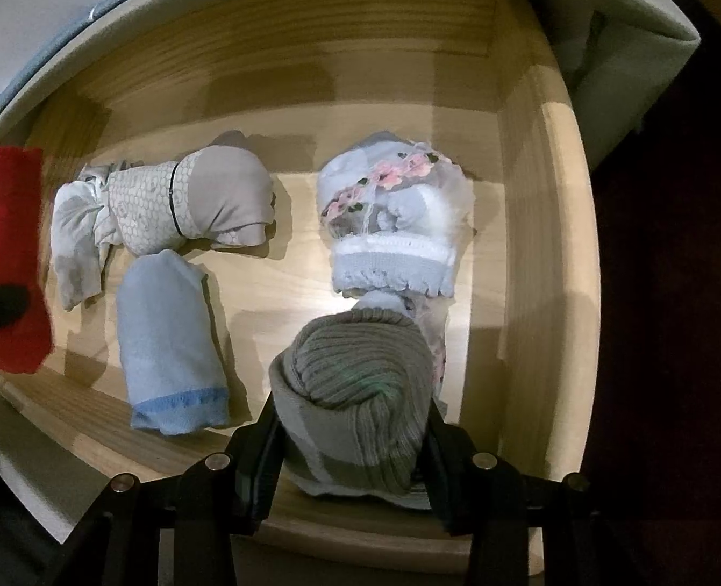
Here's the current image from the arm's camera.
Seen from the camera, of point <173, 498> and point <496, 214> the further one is point <496, 214>.
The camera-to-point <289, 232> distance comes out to 17.8cm.
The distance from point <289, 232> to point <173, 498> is 14.5cm.
